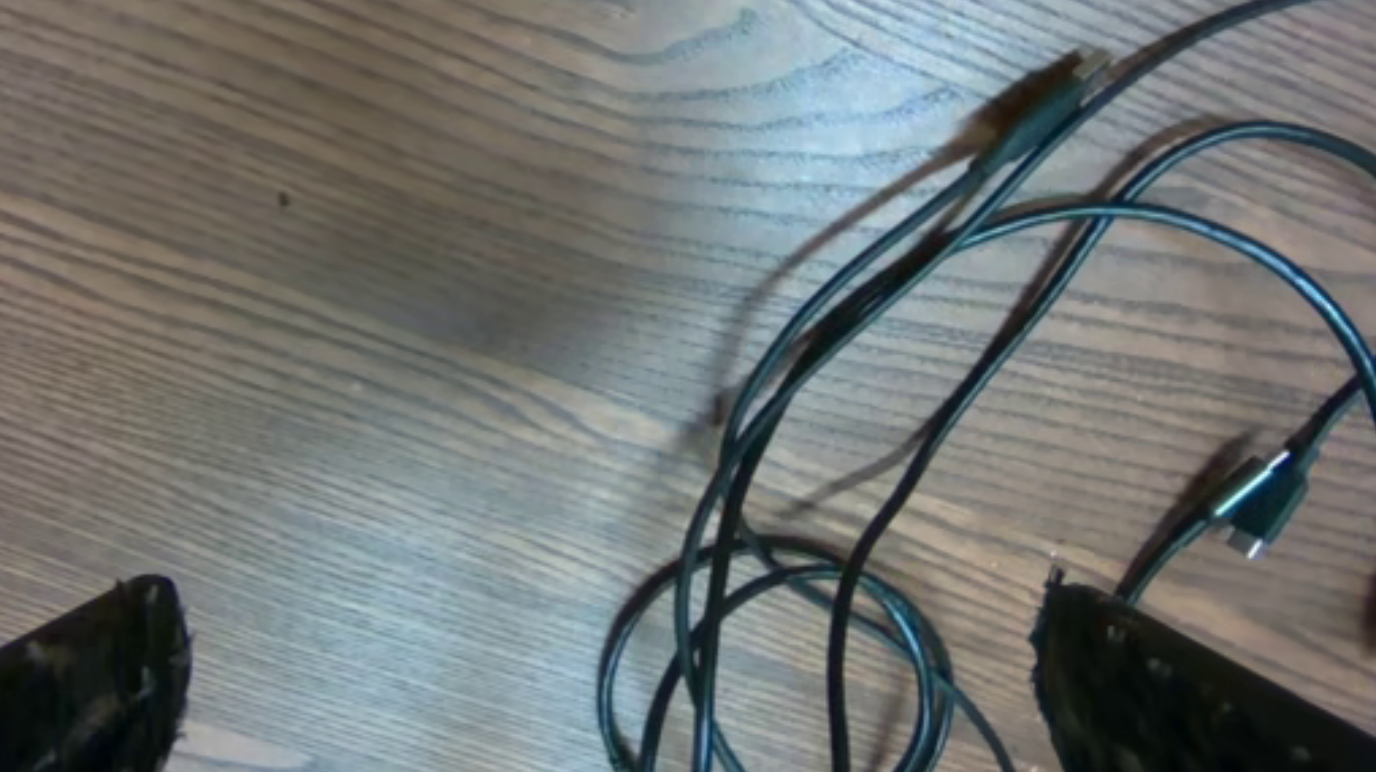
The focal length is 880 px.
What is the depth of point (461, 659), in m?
0.296
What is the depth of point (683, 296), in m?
0.265
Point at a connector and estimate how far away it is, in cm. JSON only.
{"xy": [1263, 488], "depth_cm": 28.4}
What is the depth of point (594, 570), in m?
0.288
